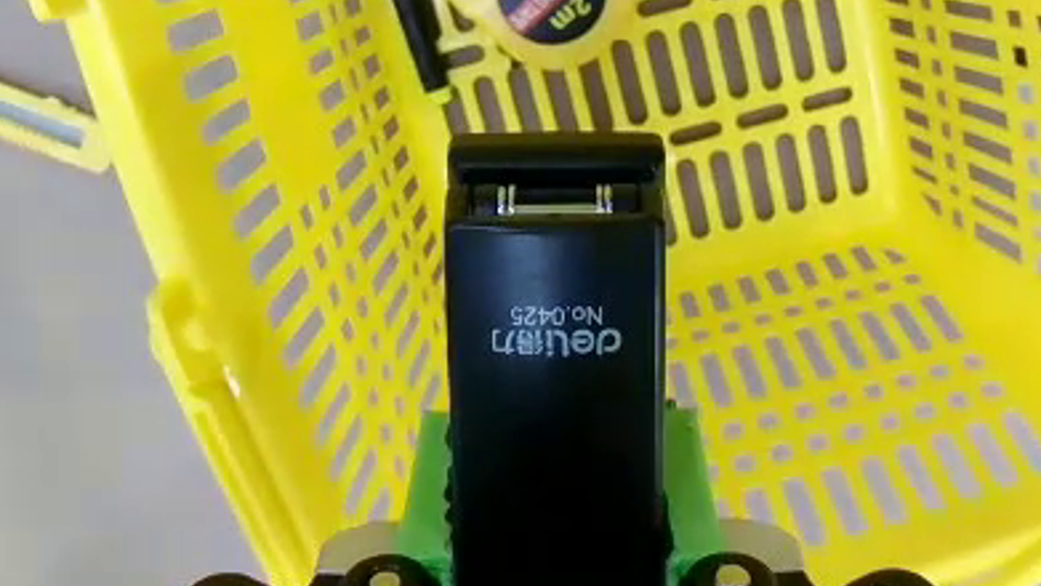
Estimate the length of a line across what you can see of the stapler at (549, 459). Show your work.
True span ≈ 2.5 cm
Edge pixels: (453, 459), (664, 459)
Span in the image = 664 − 453 = 211 px
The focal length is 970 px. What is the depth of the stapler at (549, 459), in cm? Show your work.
Distance from the camera = focal length × true span ÷ span in the image = 970 × 2.5 ÷ 211 = 11.5 cm
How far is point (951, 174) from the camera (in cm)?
33.7
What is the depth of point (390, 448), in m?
0.283
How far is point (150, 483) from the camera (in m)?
0.432
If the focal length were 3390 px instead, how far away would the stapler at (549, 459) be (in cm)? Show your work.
Distance from the camera = focal length × true span ÷ span in the image = 3390 × 2.5 ÷ 211 = 40.2 cm
